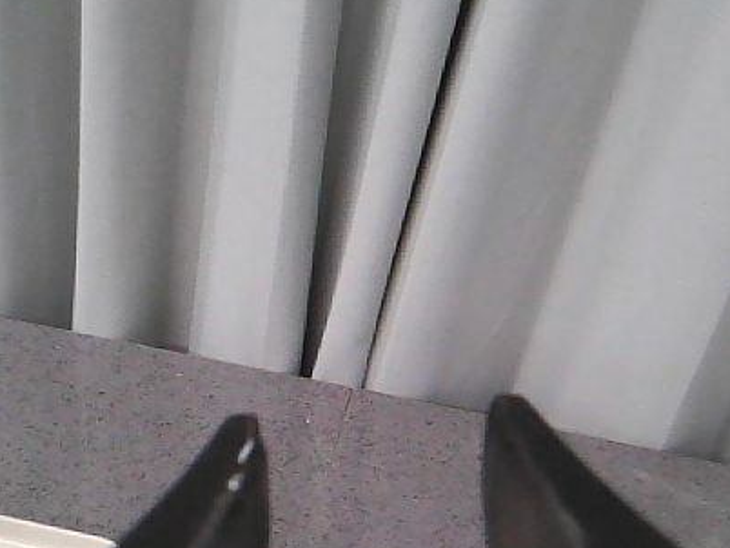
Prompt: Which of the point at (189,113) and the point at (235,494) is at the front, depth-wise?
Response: The point at (235,494)

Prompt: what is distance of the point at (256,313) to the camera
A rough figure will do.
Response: 69 centimetres

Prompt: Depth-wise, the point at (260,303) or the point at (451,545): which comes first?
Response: The point at (451,545)

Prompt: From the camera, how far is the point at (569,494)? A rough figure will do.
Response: 9 centimetres

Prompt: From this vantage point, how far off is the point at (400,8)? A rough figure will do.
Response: 57 centimetres

